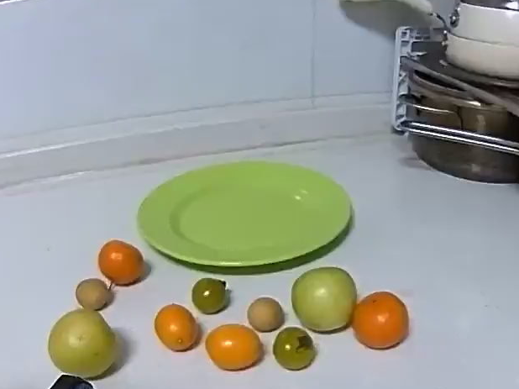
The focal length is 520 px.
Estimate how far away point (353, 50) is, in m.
0.725
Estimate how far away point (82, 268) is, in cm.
46.1
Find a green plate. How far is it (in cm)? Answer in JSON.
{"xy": [233, 212], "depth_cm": 54.9}
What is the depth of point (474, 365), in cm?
36.0
